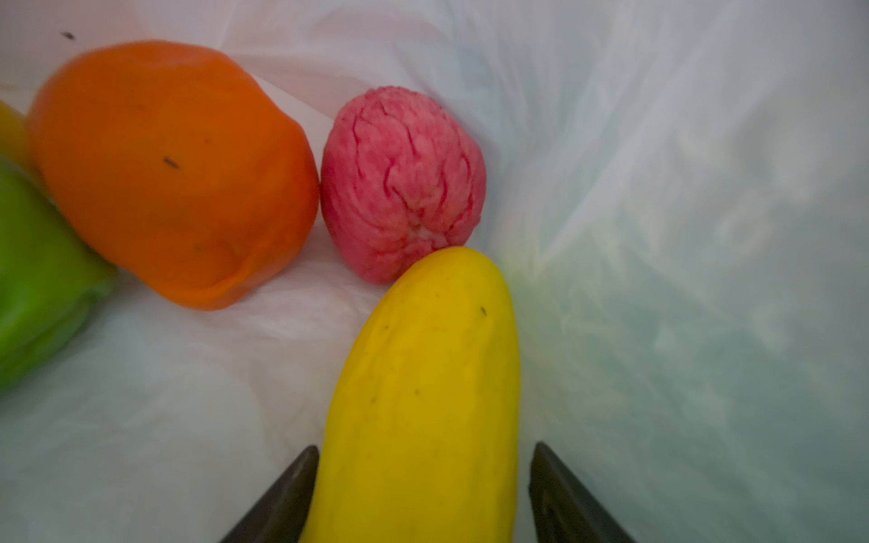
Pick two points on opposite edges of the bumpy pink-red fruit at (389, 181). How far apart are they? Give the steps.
Actual size: about 5.9 cm
Opposite edges: (323, 215), (472, 139)
Apparent size = sqrt((472 - 323)^2 + (215 - 139)^2) = 167 px
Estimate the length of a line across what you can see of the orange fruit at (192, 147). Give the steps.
Actual size: about 6.1 cm
Opposite edges: (93, 248), (256, 83)
Apparent size = sqrt((256 - 93)^2 + (248 - 83)^2) = 232 px
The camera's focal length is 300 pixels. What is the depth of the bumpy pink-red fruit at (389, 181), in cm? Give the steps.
Depth = focal length * actual size / apparent size = 300 * 5.9 / 167 = 10.6 cm
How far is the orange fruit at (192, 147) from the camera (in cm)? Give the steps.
Depth = focal length * actual size / apparent size = 300 * 6.1 / 232 = 7.9 cm
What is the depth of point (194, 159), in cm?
7.6
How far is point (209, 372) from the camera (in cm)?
10.7
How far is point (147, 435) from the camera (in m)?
0.094
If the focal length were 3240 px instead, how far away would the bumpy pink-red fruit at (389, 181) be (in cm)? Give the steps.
Depth = focal length * actual size / apparent size = 3240 * 5.9 / 167 = 114.5 cm
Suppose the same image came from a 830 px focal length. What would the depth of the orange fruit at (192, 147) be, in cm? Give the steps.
Depth = focal length * actual size / apparent size = 830 * 6.1 / 232 = 21.8 cm
